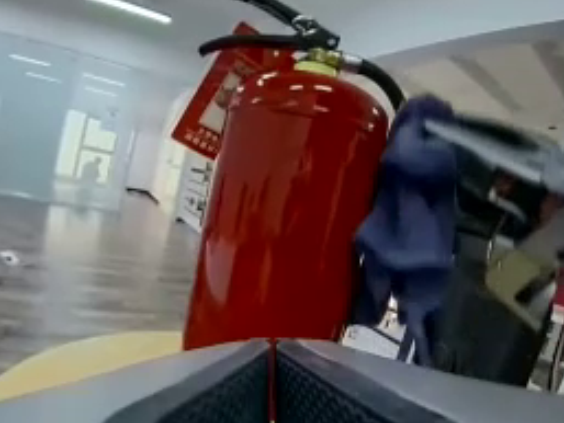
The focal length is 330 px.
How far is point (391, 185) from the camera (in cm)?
22.5
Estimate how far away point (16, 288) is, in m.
1.90
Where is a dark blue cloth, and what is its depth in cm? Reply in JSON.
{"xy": [407, 233], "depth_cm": 21.0}
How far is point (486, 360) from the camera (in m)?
0.46
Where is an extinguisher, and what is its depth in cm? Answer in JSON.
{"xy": [303, 134], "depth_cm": 21.0}
